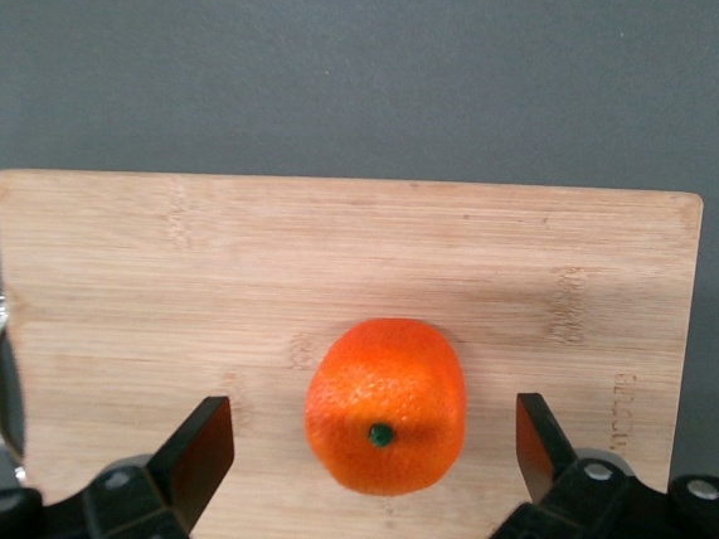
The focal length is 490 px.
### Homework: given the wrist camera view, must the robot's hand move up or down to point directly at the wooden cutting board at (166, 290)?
up

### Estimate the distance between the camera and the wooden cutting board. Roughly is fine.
about 9 in

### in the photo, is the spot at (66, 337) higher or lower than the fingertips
higher

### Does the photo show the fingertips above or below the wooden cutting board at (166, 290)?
below

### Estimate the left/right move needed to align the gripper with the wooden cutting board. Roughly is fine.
4 in to the left

